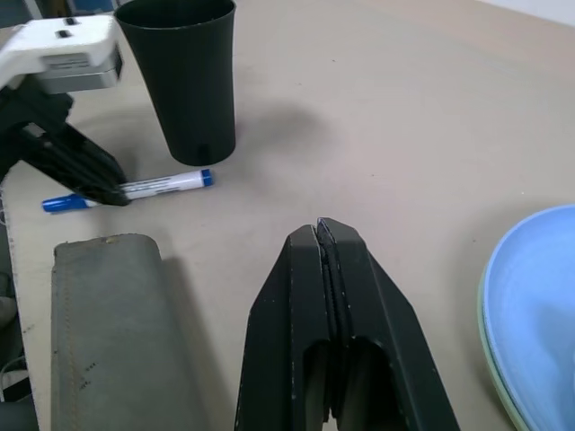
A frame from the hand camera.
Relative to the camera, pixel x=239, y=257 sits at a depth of 23 centimeters.
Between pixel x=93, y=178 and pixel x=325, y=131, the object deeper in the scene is pixel x=325, y=131.
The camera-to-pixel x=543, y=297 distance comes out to 20 centimeters.
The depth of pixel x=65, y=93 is 22 centimeters.
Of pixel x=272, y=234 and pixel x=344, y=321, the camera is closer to pixel x=344, y=321.
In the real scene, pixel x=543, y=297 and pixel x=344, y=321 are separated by 19 centimeters, point to point.
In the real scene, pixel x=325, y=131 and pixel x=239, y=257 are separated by 16 centimeters, point to point.
